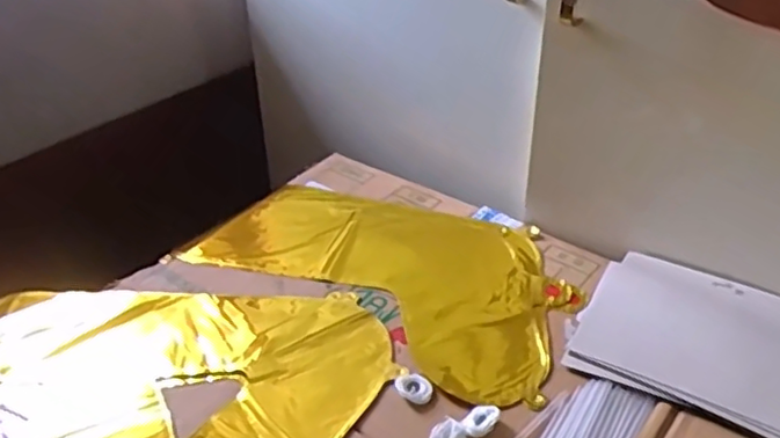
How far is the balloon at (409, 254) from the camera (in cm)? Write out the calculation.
Endpoints: (202, 236), (541, 406)
Physical size ≈ 37.6 cm
Size in the image = sqrt((541 - 202)^2 + (406 - 236)^2) = 379 px
Focal length ≈ 750 px
Depth = focal length * physical size / size in the image = 750 * 37.6 / 379 = 74.4 cm
